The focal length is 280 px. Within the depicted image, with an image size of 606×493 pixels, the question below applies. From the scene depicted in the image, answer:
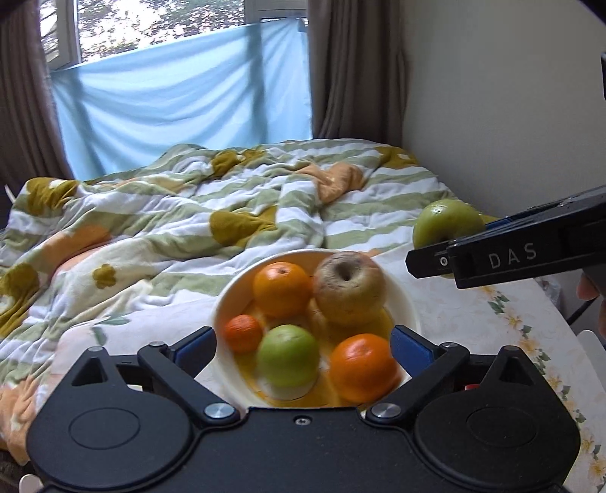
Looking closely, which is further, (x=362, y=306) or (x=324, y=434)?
(x=362, y=306)

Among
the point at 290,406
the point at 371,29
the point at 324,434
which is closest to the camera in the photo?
the point at 324,434

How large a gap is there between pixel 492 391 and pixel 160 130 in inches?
59.24

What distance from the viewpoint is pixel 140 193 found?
746 mm

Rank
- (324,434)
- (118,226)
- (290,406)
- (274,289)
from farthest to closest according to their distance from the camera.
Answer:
(118,226) > (274,289) > (290,406) > (324,434)

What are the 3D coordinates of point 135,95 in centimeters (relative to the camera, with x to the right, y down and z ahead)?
(-80.6, -81.1, 99.8)

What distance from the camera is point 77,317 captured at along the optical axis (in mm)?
494

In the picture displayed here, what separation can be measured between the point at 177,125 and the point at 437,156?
1.215 meters

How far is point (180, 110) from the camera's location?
1128mm

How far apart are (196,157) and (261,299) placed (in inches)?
37.31

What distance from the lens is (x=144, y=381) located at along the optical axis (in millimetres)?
85

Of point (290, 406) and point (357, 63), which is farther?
point (357, 63)

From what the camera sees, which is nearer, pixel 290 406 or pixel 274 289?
pixel 290 406

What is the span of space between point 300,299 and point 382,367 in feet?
0.331

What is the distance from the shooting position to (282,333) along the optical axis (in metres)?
0.220

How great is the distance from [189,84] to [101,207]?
80.2cm

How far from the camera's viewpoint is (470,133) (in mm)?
818

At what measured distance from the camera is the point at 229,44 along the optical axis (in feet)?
3.239

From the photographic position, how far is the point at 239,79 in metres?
1.123

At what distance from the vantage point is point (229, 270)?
23.81 inches

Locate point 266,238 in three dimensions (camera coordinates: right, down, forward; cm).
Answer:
(-7.7, -5.6, 59.4)

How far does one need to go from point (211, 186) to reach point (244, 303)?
0.747 metres

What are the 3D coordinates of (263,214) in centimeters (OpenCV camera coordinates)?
(-10.7, -13.8, 75.7)
